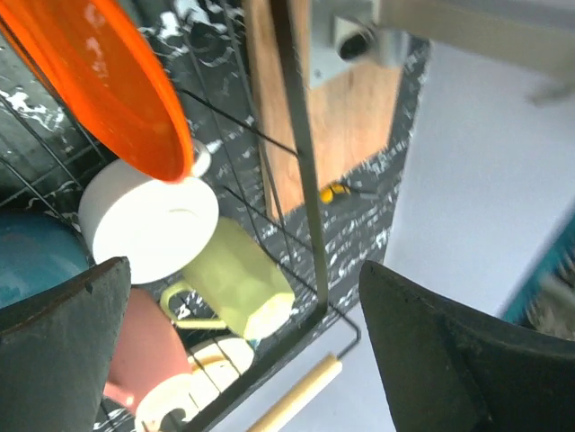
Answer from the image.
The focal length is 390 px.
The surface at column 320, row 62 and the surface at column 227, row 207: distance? 18.4cm
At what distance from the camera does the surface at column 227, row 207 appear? 44.8cm
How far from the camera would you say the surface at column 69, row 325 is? 9.4cm
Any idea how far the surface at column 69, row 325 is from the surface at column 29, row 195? 23.3cm
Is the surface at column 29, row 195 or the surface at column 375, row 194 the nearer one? the surface at column 29, row 195
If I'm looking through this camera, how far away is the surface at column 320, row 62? 39.4cm
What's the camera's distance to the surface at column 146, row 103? 18.7cm
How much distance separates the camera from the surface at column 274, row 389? 93.0cm
